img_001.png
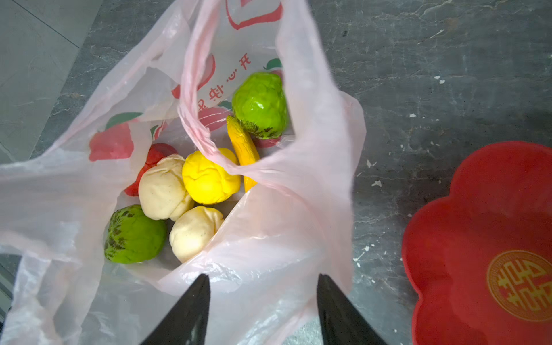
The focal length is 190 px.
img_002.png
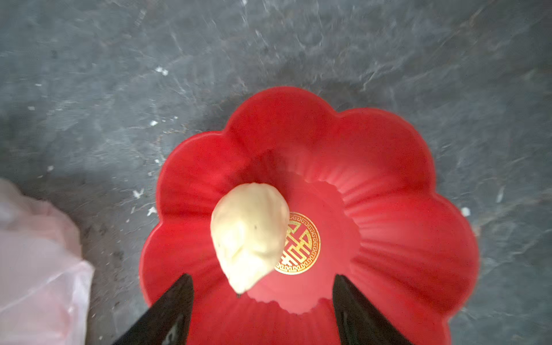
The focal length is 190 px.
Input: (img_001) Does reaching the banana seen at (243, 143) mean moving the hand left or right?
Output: left
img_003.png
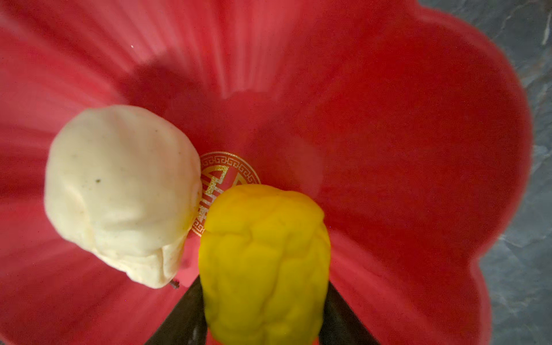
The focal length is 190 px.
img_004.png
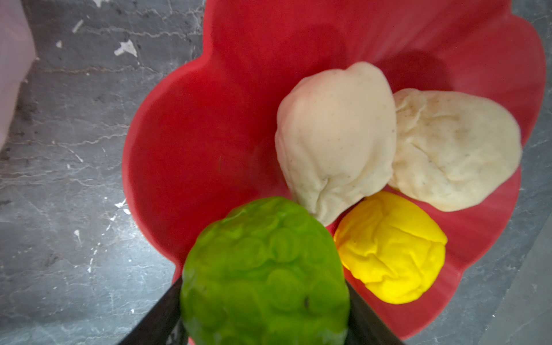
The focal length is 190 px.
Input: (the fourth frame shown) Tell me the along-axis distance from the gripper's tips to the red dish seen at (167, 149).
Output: approx. 2.1 centimetres
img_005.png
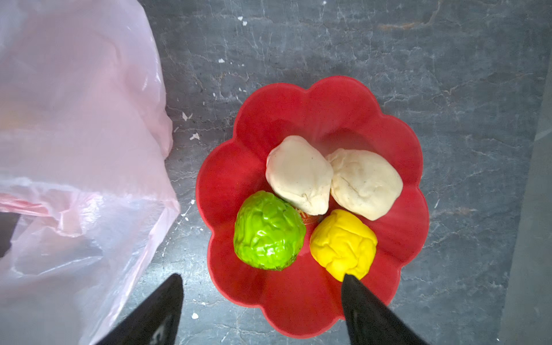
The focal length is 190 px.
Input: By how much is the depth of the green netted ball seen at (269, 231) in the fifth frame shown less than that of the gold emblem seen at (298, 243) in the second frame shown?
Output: 2.6 centimetres
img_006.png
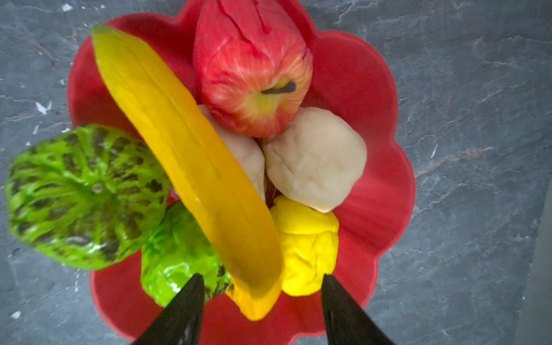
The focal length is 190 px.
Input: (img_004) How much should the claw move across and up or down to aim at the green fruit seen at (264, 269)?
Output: 0.1 centimetres to the right, then 2.7 centimetres up
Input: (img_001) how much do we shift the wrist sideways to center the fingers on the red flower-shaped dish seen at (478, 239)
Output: 22.7 centimetres to the right
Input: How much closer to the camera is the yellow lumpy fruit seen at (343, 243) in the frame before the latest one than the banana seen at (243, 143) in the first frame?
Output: 4.5 centimetres
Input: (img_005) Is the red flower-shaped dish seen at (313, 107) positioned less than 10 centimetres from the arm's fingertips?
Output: no
